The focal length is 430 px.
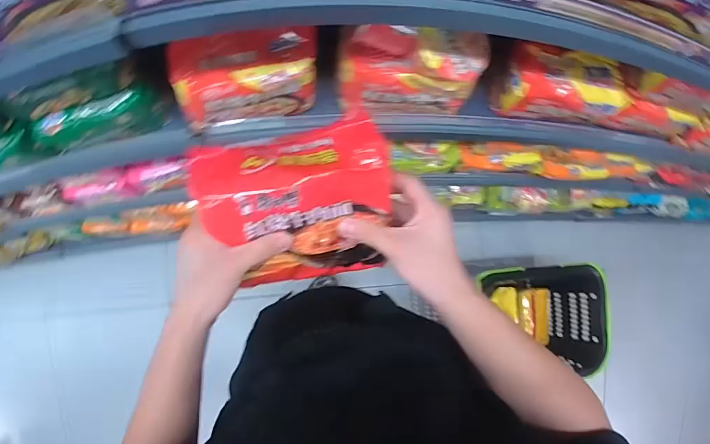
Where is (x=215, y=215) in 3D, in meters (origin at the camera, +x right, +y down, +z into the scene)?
(-0.140, -0.009, 0.416)

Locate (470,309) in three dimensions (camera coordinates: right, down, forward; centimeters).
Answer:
(11.7, 8.6, 41.5)

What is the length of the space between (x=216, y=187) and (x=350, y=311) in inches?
8.75

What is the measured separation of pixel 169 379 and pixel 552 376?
39.8 centimetres

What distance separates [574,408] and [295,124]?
1.826 feet

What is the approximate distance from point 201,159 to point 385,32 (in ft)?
0.910

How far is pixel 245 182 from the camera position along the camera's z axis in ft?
1.356

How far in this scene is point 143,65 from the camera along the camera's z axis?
0.524 meters

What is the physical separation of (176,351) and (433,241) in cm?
28.4

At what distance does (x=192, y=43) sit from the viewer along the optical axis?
1.740ft

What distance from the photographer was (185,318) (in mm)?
399

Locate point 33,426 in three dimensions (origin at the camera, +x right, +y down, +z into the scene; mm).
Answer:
(-1494, 846, 1370)

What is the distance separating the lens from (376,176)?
424 millimetres

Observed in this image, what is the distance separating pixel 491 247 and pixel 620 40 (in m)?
1.283

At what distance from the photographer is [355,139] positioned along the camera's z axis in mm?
436

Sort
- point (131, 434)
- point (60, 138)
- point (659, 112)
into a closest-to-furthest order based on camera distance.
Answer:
point (131, 434) → point (60, 138) → point (659, 112)

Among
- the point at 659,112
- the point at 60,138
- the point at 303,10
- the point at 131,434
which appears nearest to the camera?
the point at 131,434

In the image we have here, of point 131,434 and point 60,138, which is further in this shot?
point 60,138

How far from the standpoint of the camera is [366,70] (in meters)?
0.582

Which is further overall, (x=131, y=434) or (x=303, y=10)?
(x=303, y=10)

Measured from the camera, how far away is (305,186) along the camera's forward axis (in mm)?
414

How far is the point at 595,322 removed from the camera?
1.260m
